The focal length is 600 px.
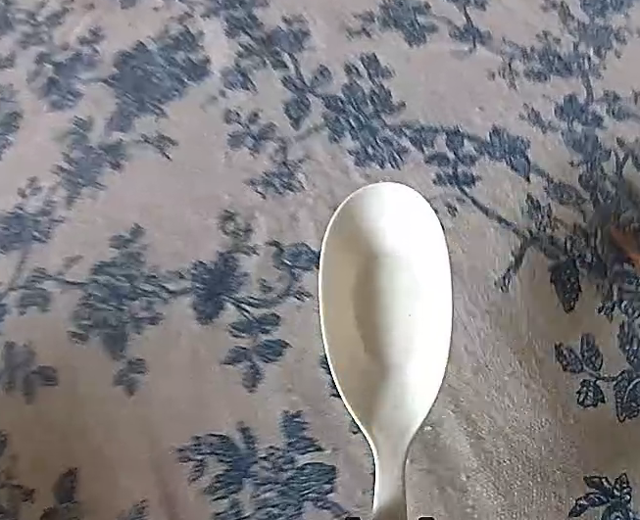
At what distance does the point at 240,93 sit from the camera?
241 mm

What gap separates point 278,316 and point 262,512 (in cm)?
5.8

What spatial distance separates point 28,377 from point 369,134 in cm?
14.3

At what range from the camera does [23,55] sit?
0.294 m

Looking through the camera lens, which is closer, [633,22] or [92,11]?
[633,22]

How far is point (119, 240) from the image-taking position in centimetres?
20.1

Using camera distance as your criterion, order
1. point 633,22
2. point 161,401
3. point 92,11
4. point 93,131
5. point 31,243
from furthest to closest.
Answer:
point 92,11 > point 633,22 > point 93,131 > point 31,243 > point 161,401

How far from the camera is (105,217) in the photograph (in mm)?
209

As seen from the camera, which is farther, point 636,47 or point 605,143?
point 636,47

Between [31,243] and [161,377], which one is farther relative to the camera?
[31,243]

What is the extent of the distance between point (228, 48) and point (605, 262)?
0.606 feet

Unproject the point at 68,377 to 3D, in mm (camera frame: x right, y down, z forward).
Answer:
(-78, 33, 172)

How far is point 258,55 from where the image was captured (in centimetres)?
25.7

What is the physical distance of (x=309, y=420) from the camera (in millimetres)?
156

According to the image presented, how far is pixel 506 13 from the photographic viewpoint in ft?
0.877

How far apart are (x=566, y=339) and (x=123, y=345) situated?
13.1 centimetres

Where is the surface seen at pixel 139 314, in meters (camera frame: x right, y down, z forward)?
(-0.056, 0.015, 0.182)

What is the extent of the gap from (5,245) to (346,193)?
0.129 m

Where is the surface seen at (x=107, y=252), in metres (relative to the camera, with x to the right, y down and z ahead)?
(-0.073, -0.005, 0.199)

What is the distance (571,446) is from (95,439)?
13.3 cm

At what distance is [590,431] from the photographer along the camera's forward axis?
0.146 m

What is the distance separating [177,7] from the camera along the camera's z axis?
0.969 ft

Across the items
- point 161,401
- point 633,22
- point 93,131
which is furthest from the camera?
point 633,22
